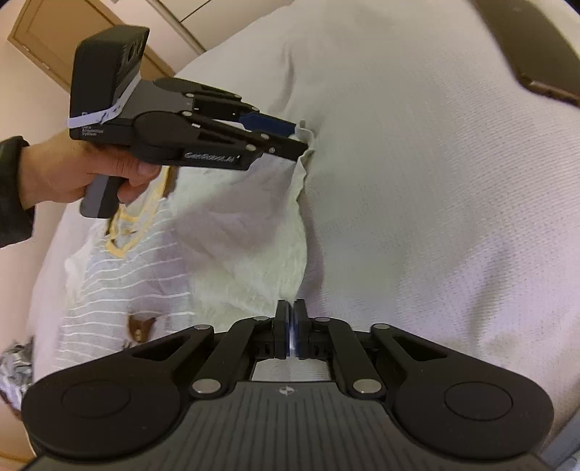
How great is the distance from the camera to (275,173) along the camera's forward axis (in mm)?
236

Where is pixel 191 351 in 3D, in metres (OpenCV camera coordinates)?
(-0.027, 0.029, 0.071)

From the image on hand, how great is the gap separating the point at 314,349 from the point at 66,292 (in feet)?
2.10

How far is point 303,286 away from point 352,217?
0.06 metres

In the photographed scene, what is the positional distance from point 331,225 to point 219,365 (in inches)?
5.19

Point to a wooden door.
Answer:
(43, 33)

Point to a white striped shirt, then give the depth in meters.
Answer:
(119, 275), 0.346 meters

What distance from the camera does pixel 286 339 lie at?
0.10 meters

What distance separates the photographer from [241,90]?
39.1 centimetres

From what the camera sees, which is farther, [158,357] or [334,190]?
[334,190]

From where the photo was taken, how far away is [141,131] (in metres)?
0.13

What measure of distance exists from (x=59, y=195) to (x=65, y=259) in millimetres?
596

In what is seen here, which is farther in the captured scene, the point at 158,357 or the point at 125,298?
the point at 125,298

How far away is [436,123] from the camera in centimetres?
14.0

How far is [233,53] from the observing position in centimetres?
57.5

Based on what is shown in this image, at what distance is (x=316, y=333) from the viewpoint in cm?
9.7

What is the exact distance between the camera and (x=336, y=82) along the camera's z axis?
21.4cm

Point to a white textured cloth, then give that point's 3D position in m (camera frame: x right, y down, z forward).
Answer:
(246, 236), at (-0.033, -0.012, 0.230)

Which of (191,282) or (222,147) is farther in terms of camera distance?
(191,282)

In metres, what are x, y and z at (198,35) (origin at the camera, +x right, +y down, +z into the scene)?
(-0.545, -1.346, 1.238)

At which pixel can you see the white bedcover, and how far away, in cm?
[416,218], 13.6 cm
